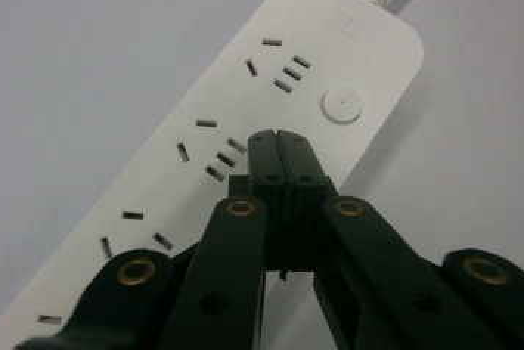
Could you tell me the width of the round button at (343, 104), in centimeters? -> That'd be about 1.5 centimeters.
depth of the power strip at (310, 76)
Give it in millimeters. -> 122 millimeters or so.
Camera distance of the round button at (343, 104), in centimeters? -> Its depth is about 11.8 centimeters.
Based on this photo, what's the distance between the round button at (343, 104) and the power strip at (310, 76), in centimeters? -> Somewhere around 1.7 centimeters.
